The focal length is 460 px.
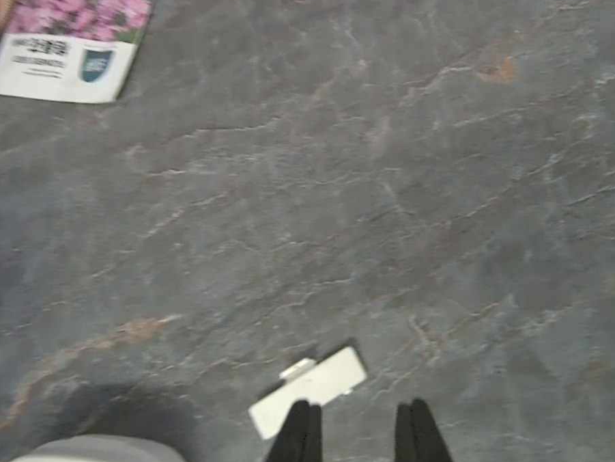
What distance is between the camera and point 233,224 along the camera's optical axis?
0.270 meters

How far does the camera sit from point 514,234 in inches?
8.89

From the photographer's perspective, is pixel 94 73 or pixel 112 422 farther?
pixel 94 73

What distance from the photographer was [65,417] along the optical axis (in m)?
0.275

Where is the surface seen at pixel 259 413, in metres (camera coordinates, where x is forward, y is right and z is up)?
(0.241, -0.022, -0.081)

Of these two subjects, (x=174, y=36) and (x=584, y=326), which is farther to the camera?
(x=174, y=36)

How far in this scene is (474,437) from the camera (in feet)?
0.707

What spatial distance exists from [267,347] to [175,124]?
14.2cm

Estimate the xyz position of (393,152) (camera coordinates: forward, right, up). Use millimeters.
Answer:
(252, 49, 42)

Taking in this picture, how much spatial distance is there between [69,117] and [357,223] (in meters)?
0.211

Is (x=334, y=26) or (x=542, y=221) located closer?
(x=542, y=221)

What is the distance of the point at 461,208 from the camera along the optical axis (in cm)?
23.5

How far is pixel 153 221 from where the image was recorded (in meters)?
0.285

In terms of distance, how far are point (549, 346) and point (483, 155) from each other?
0.093 meters

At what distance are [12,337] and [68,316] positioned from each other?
0.037 meters

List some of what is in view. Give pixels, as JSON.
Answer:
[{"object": "flat white rectangular cover", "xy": [310, 391]}]

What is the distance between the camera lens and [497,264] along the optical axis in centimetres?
22.5

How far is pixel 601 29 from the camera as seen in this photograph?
0.232 m
